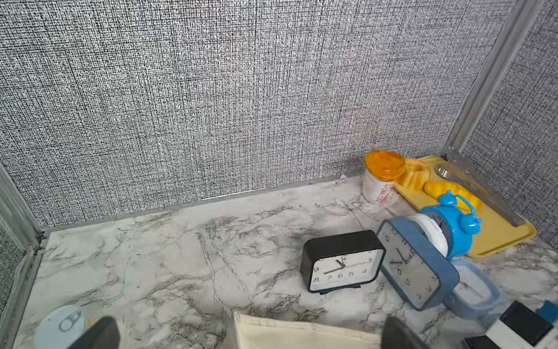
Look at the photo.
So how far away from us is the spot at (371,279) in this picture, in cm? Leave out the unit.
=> 58.6
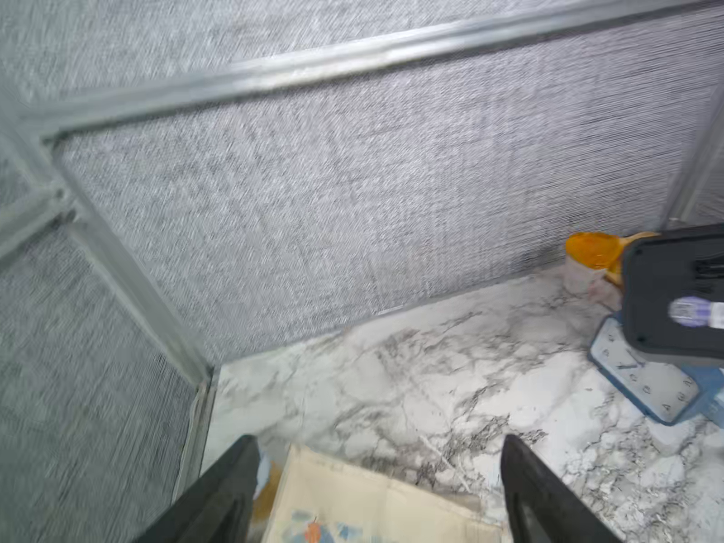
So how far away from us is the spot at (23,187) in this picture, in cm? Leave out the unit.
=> 39.9
